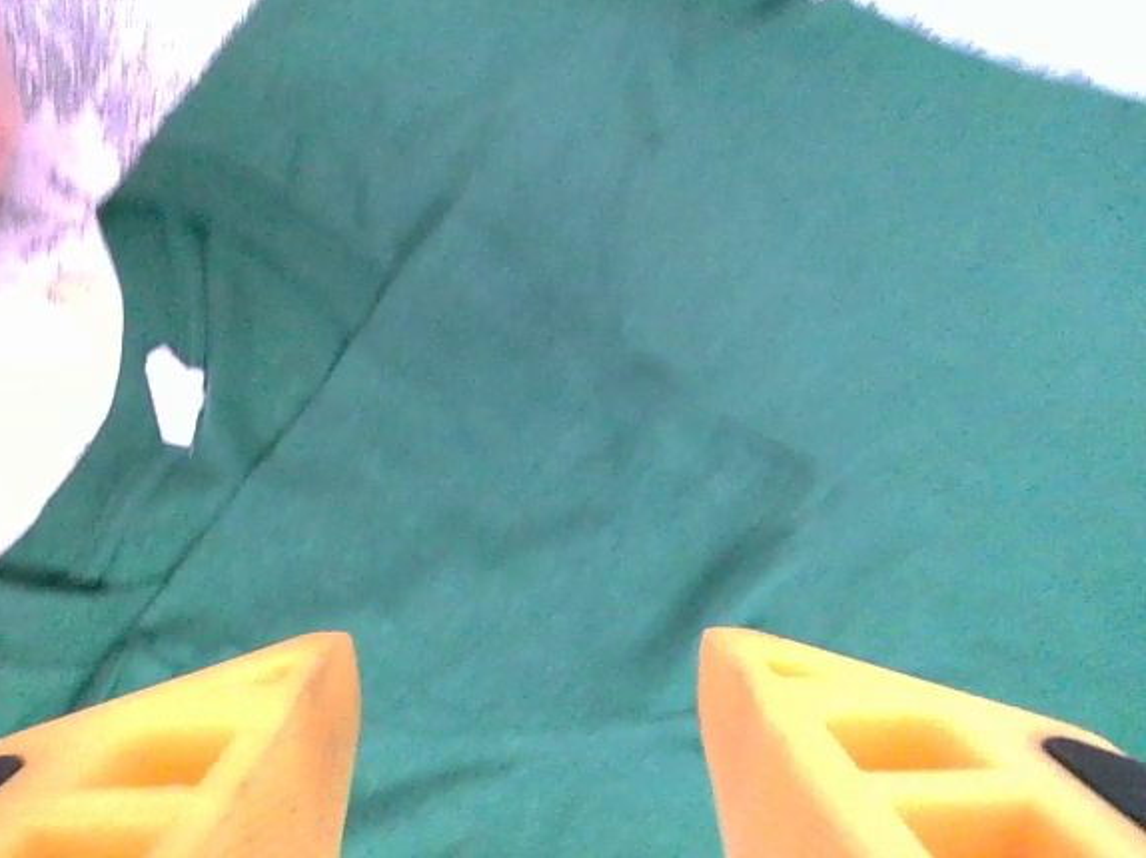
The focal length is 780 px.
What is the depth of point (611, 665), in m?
0.29
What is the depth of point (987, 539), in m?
0.32
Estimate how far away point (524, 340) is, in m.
0.31
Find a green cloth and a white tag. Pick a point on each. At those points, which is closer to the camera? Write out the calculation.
Green cloth: at (633, 300), depth ≈ 32.5 cm
White tag: at (176, 384), depth ≈ 28.8 cm
Comparison: 28.8 < 32.5
Answer: white tag
